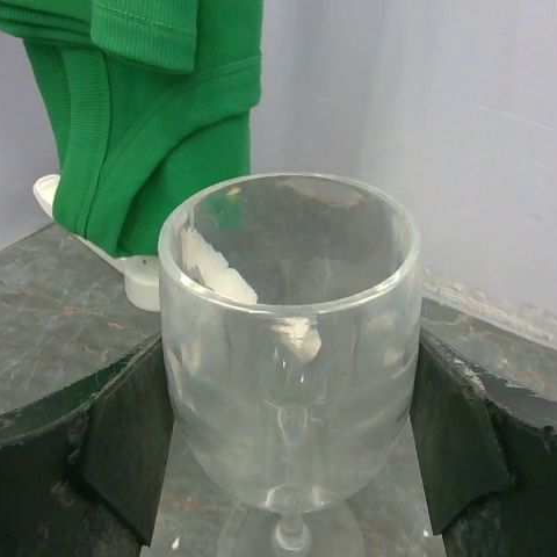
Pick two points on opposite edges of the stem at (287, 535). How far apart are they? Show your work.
Real span ≈ 2.0 cm
Edges: (274, 535), (311, 535)
Span in the image = 311 - 274 = 37 px
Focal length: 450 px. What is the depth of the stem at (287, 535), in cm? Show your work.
Depth = focal length · real span / span in the image = 450 · 2.0 / 37 = 24.3 cm
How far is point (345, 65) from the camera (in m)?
0.34
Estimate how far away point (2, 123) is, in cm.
42.0
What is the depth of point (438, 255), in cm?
38.1
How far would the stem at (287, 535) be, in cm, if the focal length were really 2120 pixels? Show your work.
Depth = focal length · real span / span in the image = 2120 · 2.0 / 37 = 114.6 cm
